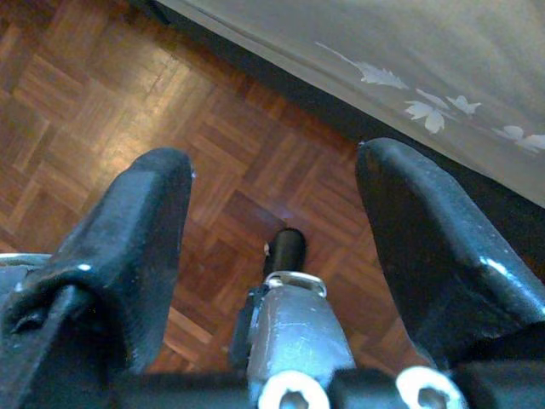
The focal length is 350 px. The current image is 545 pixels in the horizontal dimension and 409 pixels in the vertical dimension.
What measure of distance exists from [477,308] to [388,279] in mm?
26

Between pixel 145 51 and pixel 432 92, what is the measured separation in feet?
1.907

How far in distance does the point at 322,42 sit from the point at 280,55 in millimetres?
96

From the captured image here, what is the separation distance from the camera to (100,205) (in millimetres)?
63

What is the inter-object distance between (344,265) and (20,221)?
0.683m

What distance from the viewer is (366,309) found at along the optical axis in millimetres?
662

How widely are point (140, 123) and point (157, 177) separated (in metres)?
0.670

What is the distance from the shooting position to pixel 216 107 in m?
0.665

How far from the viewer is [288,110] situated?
2.131ft

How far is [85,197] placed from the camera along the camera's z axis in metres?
0.707

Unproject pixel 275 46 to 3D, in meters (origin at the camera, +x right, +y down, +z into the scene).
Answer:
(0.009, -0.173, 0.382)

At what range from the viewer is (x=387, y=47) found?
261 millimetres

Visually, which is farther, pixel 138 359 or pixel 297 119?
pixel 297 119

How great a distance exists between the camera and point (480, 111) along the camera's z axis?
0.265 meters

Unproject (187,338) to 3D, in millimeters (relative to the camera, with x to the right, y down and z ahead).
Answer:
(-163, 281, 701)

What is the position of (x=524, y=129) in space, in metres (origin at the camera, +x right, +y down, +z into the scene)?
(0.191, -0.053, 0.250)

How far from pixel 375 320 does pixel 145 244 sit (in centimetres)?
68.2

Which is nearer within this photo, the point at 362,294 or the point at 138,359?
the point at 138,359

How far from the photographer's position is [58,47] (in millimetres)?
696

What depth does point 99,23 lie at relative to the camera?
26.84 inches
